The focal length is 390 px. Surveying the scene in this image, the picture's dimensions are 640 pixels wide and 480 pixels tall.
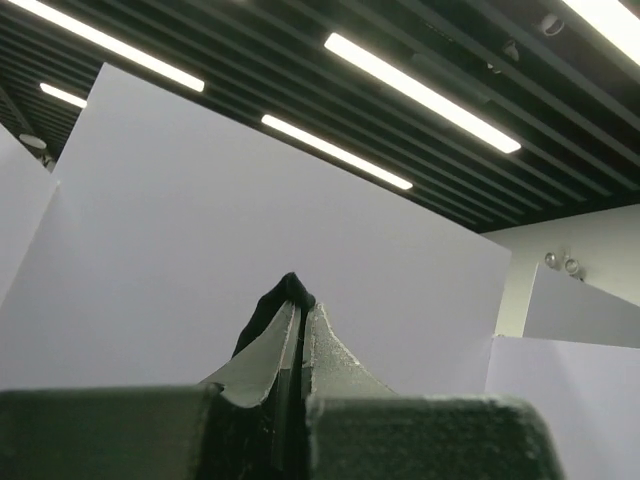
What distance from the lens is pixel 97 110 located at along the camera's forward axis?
0.830 meters

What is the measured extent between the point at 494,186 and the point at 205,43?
215.7cm

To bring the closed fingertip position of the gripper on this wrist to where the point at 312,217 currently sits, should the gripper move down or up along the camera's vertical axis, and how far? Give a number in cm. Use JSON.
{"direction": "up", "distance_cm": 8.8}

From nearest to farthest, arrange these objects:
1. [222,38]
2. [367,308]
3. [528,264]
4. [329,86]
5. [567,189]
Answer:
[367,308], [222,38], [329,86], [567,189], [528,264]

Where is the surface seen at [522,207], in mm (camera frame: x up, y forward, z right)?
(279, 3030, 1533)

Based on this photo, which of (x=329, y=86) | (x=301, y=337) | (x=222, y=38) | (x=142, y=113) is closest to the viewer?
(x=301, y=337)

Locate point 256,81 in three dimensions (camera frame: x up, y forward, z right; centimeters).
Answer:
(104.4, 250.8, -45.2)

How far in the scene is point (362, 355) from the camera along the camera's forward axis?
96.9 centimetres

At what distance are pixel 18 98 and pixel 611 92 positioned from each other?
13.257 feet

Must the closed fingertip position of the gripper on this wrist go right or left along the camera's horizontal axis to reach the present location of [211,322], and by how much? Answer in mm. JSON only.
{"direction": "left", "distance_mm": 244}

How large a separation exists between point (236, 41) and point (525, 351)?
211.4 centimetres

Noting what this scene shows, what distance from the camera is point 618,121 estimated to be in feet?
6.825

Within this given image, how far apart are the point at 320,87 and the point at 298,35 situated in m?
0.402

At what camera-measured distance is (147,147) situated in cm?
85.3

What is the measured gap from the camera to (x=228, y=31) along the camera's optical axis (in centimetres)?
217.8

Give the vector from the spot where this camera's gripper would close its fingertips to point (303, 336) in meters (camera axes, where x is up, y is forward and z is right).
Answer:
(-0.001, -0.042, 0.002)

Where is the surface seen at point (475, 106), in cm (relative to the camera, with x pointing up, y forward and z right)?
(78.4, 222.2, 85.5)

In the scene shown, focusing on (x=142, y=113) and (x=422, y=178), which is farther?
(x=422, y=178)

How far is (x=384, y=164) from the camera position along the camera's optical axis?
9.958ft

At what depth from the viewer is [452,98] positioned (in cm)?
217.8

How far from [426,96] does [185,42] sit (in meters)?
1.425

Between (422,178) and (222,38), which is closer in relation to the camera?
(222,38)

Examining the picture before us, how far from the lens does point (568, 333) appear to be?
4.107 ft

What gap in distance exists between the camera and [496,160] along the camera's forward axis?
8.617 ft

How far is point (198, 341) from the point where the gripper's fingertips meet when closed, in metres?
0.763

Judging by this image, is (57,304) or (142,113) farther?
(142,113)

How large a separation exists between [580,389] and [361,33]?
179.4 cm
